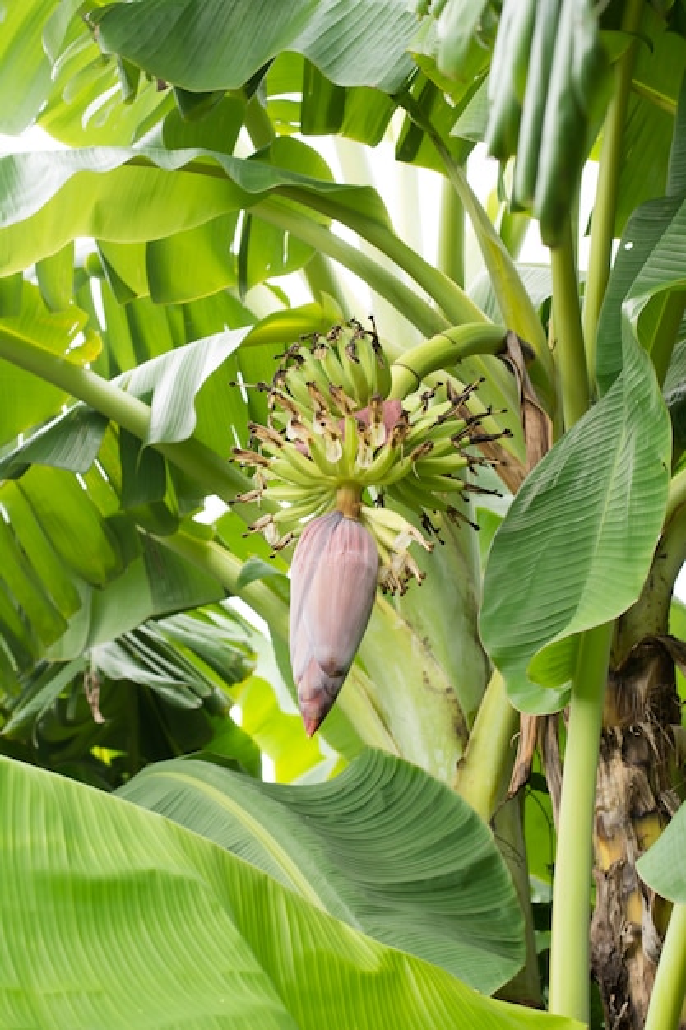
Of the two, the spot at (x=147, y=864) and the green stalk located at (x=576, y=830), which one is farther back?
The green stalk located at (x=576, y=830).

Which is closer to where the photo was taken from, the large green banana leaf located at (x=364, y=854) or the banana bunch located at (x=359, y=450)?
The banana bunch.

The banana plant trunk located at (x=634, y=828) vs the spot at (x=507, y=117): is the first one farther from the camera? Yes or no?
Yes.

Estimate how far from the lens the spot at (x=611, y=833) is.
2.2 m.

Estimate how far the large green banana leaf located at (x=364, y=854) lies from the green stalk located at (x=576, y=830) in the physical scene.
0.3 m.

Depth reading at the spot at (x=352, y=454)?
1.9 m.

